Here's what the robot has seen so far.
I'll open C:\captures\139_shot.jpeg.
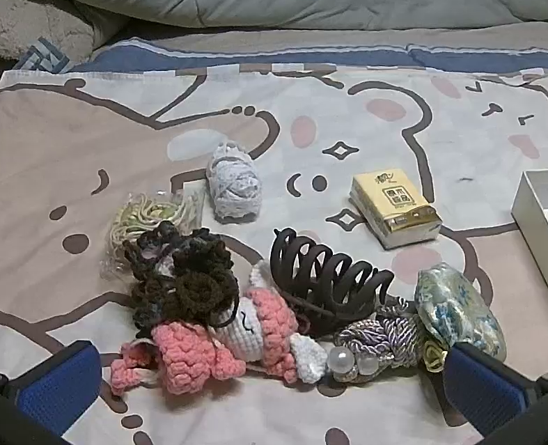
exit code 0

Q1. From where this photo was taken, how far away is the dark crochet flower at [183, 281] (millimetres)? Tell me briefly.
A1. The depth is 339 millimeters.

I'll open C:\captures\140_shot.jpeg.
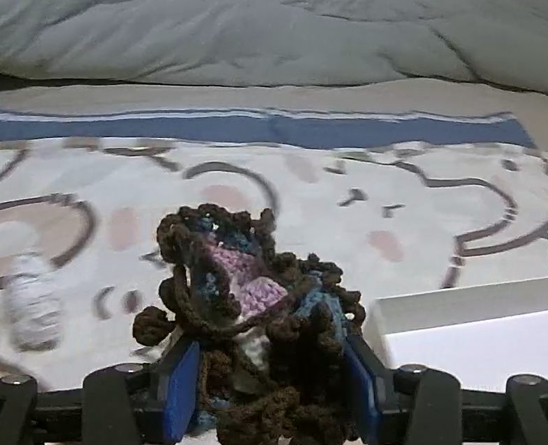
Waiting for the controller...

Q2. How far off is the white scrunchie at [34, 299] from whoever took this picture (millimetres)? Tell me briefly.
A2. I'd say 367 millimeters.

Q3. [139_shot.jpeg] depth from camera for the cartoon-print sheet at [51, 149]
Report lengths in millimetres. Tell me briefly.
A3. It's 538 millimeters away.

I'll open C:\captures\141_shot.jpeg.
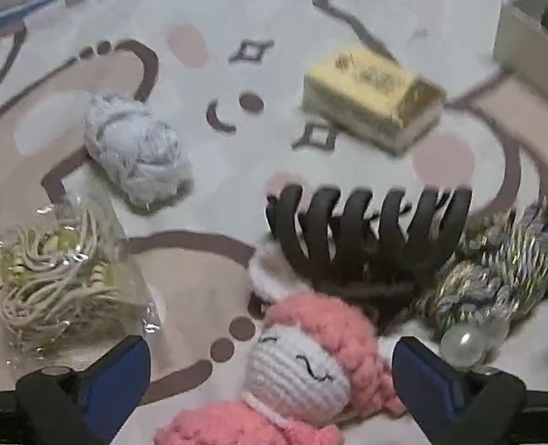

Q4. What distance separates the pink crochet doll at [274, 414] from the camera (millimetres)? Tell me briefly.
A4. Around 189 millimeters.

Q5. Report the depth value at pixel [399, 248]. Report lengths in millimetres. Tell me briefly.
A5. Depth: 218 millimeters.

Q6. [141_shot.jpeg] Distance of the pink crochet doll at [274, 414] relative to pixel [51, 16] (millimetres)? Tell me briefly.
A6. About 379 millimeters.

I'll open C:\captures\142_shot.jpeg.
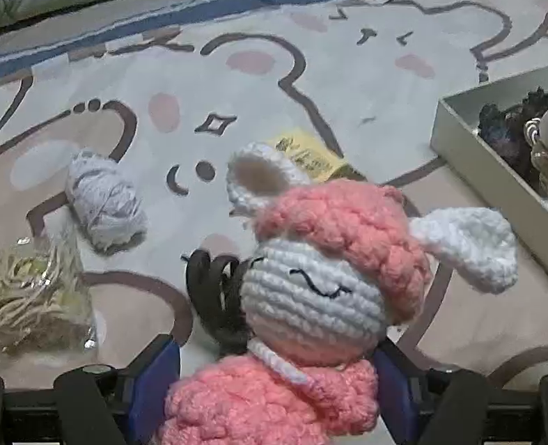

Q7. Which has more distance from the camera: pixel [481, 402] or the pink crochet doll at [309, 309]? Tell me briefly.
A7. The pink crochet doll at [309, 309] is the more distant one.

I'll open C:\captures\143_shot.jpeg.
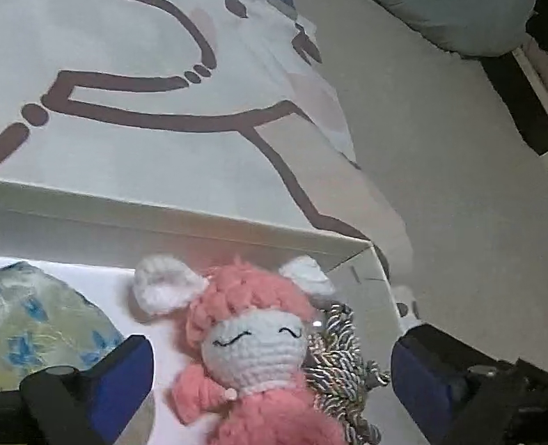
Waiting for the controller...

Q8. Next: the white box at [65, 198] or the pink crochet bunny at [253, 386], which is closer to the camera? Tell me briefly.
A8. That would be the white box.

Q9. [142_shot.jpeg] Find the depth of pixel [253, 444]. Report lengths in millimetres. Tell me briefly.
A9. About 114 millimeters.

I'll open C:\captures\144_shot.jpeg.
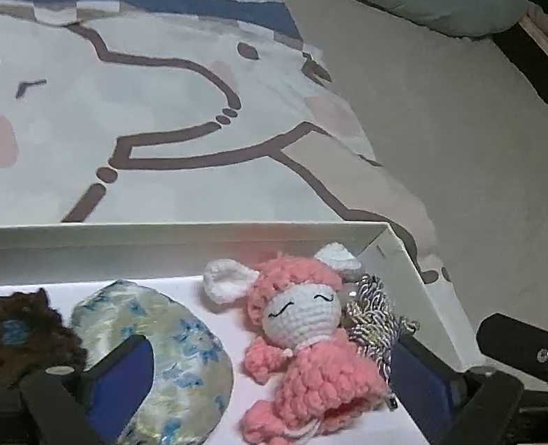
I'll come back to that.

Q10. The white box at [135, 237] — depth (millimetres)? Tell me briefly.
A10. It's 266 millimeters away.

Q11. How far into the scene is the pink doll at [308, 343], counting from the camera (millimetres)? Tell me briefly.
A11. That's 281 millimeters.

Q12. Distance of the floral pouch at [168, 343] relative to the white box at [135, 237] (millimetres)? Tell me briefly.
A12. About 58 millimeters, straight-line.

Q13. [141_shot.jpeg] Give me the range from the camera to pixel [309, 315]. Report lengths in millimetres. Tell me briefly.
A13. Roughly 201 millimeters.

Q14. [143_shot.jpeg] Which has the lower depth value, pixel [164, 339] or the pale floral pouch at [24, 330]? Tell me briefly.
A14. The pale floral pouch at [24, 330], by the look of it.

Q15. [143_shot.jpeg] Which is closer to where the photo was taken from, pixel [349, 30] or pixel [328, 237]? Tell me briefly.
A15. The nearer one is pixel [328, 237].

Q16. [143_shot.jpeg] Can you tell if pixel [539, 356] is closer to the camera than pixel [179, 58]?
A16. nope

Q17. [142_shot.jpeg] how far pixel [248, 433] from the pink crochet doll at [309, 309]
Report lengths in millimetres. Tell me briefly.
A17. About 34 millimeters.

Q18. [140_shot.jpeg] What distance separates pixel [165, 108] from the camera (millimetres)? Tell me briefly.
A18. It's 645 millimeters away.

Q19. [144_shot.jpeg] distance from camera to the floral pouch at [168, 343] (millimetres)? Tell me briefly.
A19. 252 millimeters from the camera.

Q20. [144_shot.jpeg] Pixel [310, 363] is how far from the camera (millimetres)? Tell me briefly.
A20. 268 millimeters, roughly.

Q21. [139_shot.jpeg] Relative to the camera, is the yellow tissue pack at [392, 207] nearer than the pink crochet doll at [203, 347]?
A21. nope

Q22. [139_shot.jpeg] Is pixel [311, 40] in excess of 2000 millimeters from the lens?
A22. nope

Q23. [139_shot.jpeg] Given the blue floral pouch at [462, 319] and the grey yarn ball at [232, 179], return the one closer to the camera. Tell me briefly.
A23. The blue floral pouch sits closer.

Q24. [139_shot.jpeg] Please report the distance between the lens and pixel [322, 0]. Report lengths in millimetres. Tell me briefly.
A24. That's 758 millimeters.

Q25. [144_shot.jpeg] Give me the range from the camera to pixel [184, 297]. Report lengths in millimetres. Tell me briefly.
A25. About 301 millimeters.

